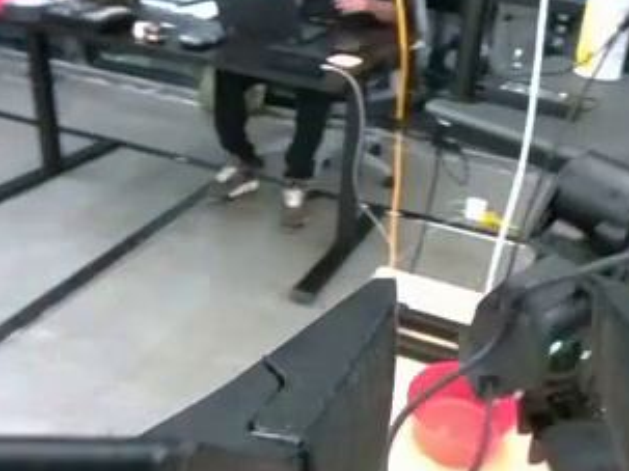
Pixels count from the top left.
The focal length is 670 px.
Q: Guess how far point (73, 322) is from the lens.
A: 224.2 cm
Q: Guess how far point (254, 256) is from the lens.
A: 261.0 cm
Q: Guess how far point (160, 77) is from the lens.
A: 408.7 cm
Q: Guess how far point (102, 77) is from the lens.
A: 422.4 cm
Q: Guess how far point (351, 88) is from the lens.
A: 205.9 cm
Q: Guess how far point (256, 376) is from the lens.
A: 7.4 cm
